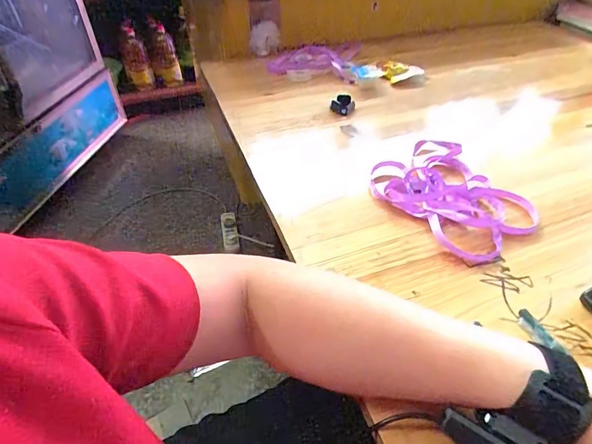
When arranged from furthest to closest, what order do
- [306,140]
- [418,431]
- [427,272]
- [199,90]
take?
[199,90], [306,140], [427,272], [418,431]

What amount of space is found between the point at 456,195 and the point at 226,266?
0.288 m

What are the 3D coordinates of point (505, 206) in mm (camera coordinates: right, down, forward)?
(236, -17, 439)

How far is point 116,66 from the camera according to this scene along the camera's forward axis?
7.096ft

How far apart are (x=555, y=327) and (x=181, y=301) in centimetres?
31.1

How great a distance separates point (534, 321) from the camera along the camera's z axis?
1.095 ft

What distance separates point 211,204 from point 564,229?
1.505 m

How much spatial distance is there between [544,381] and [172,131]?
2.042 m

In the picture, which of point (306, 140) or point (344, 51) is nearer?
point (306, 140)

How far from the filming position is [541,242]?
1.349 ft

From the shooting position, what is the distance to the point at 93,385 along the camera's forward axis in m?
0.197

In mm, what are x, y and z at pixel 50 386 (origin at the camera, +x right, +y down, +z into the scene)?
(-112, 75, 179)

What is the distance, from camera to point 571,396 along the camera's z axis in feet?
0.719

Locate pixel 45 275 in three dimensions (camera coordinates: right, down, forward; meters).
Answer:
(-0.130, 0.028, 0.203)

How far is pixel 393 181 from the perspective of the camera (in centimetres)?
47.9

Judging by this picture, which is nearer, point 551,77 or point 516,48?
point 551,77

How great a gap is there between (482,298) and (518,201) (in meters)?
0.153

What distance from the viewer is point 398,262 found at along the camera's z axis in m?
0.394

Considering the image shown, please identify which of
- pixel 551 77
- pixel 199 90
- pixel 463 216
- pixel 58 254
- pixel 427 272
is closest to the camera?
pixel 58 254

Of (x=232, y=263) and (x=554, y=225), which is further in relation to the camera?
(x=554, y=225)

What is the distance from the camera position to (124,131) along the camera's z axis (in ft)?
6.517

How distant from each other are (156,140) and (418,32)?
147.1cm

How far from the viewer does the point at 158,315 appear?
0.796ft
